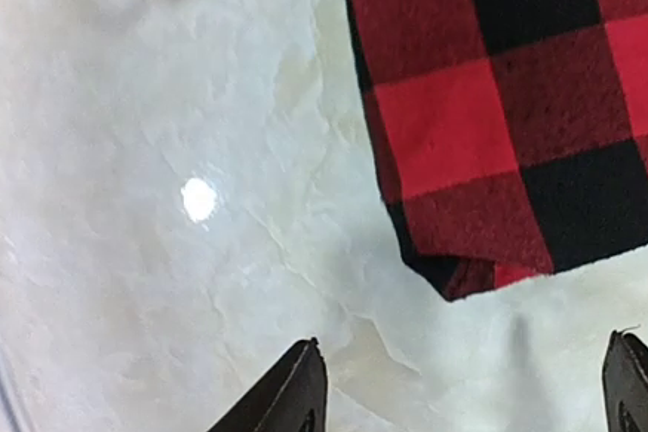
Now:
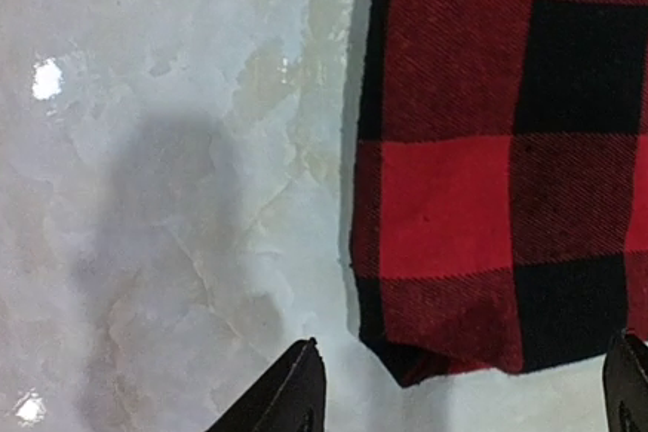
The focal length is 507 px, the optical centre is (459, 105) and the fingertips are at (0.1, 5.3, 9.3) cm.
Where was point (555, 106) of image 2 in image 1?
[515, 21]
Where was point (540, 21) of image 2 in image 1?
out of view
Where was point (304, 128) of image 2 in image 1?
[331, 103]
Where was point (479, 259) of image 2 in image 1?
[483, 167]
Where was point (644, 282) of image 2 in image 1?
out of view
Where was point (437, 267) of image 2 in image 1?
[447, 181]
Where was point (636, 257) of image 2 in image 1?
out of view
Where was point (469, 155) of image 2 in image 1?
[454, 82]
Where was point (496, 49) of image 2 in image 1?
out of view
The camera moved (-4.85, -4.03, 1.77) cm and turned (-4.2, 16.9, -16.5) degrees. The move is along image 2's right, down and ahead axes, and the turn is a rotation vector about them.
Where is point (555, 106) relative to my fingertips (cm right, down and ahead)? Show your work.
Match in image 1: (515, 21)
Lens distortion: small
With the camera's turn undone = (515, 21) rotated by (4.2, -16.9, 16.5) degrees = (394, -20)
Parallax in x = 394 - 555 = -161 px
Pixels from centre = 394 - 459 = -65 px
Depth = (focal length * move right - pixels from centre * move ahead) / parallax = (507 * (-4.85) - (-65) * 1.77) / (-161) = (-2458.95 - (-115.05)) / (-161) = -2343.9 / (-161) = 14.6 cm
Right of the camera = (x - centre x) * depth / focal length = (555 - 459) * 14.6 / 507 = 2.8 cm
Down from the camera = (y - centre y) * depth / focal length = (106 - 105) * 14.6 / 507 = 0.0 cm
Offset = (right, down, depth) - fingertips = (2.8, 0.0, 14.6) - (0.1, 5.3, 9.3) = (2.7, -5.3, 5.3) cm
If I closed now, would that point be between the fingertips? no
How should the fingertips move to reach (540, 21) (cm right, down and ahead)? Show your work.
Match in image 1: out of view, so can't triangulate
Depth ~ 13.3 cm
Right of the camera = (x - centre x) * depth / focal length = (540 - 459) * 13.3 / 507 = 2.1 cm
Down from the camera = (y - centre y) * depth / focal length = (21 - 105) * 13.3 / 507 = -2.2 cm
Offset = (right, down, depth) - fingertips = (2.1, -2.2, 13.3) - (0.1, 5.3, 9.3) = (2.0, -7.5, 4.0) cm
If I closed now, would that point be between the fingertips? no
